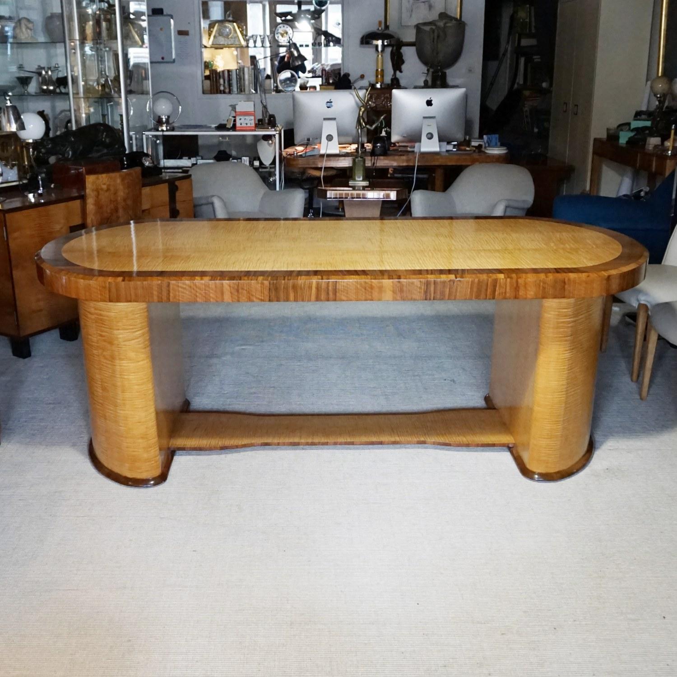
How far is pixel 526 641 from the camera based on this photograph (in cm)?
189

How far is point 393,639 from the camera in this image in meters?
1.90

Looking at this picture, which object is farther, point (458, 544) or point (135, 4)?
point (135, 4)

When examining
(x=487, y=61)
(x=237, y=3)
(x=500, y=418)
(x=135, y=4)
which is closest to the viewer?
(x=500, y=418)

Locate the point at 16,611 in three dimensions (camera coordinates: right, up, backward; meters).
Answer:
(-0.81, -0.69, -2.00)

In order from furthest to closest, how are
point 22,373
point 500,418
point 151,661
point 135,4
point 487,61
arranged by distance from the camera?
point 487,61, point 135,4, point 22,373, point 500,418, point 151,661

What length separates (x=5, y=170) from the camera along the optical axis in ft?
13.7

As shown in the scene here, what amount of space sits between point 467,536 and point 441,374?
129 cm

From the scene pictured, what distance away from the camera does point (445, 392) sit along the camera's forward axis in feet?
10.9

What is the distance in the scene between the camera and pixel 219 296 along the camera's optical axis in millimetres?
2236

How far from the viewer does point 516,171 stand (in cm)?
461

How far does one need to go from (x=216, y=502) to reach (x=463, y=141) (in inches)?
176

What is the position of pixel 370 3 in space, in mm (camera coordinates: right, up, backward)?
(343, 3616, -8555)

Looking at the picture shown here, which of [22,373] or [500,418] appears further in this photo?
[22,373]

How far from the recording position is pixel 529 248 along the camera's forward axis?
103 inches

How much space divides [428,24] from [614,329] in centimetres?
533

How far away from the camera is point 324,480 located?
2.66 meters

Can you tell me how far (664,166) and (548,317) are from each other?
300 cm

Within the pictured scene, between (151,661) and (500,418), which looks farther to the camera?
(500,418)

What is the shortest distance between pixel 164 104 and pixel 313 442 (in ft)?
15.3

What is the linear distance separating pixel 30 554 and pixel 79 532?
0.16 meters

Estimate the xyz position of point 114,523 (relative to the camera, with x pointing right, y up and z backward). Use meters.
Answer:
(-0.67, -0.56, -2.39)

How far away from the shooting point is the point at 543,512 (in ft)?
8.02
